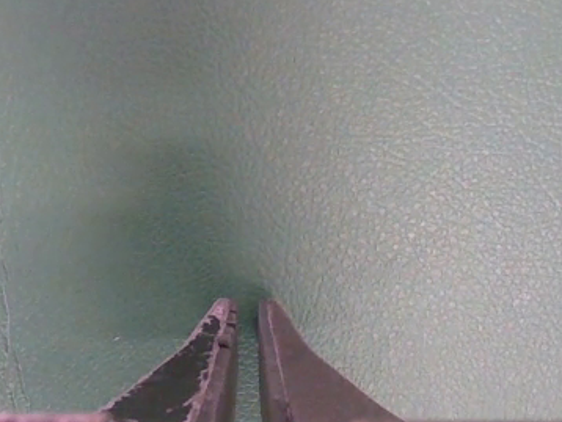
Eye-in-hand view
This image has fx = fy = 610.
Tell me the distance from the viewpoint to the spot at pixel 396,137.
149 millimeters
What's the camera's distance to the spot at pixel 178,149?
145 millimeters
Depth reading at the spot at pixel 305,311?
151 millimeters
